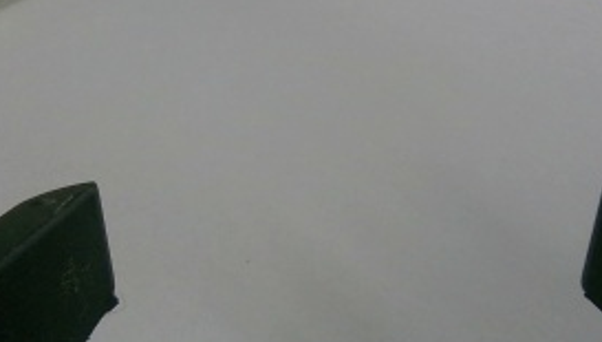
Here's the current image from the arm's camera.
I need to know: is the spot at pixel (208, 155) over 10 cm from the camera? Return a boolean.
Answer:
True
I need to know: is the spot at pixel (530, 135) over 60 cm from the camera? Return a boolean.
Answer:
False
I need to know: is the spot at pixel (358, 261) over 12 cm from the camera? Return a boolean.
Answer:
True
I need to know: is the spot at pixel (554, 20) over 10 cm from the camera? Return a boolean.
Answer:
True
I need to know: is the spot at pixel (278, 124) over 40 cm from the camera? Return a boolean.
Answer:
False
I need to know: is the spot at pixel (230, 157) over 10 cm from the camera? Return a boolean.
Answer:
True
